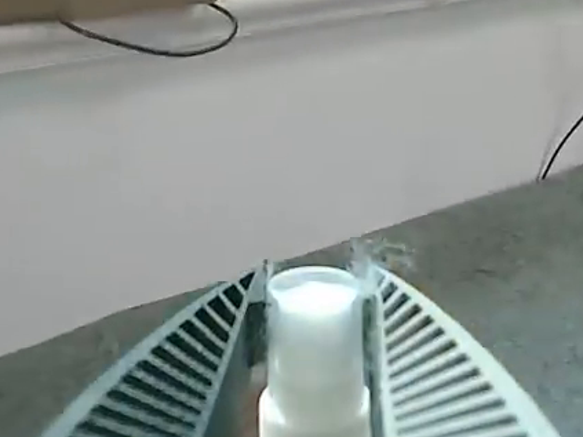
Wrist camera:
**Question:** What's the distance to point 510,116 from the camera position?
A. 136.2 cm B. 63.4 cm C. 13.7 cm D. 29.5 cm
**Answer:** B.

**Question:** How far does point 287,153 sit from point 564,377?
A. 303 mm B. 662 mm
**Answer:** A.

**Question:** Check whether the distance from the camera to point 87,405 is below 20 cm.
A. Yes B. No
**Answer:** A.

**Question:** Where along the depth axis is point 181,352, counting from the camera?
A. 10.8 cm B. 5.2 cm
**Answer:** A.

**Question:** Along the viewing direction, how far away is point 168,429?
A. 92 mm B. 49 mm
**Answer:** A.

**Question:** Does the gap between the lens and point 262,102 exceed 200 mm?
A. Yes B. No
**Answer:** A.

